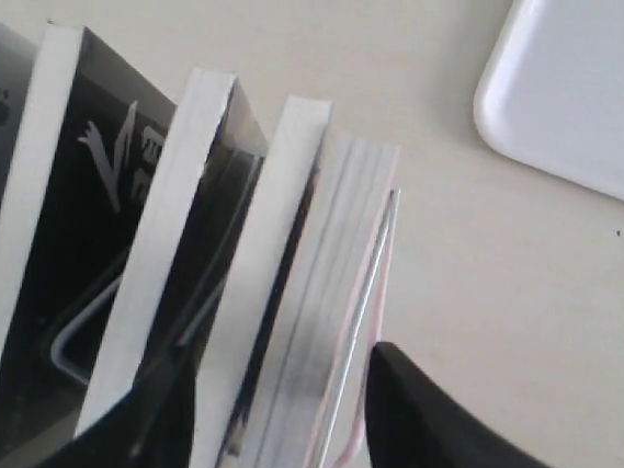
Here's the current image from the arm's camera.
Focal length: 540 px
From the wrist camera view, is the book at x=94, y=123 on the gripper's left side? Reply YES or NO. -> YES.
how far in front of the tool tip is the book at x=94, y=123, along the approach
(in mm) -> 62
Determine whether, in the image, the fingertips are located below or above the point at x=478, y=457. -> Above.
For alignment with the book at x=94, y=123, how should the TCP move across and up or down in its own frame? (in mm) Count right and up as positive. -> [-54, 49]
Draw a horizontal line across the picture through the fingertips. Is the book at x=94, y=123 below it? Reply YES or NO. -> NO.
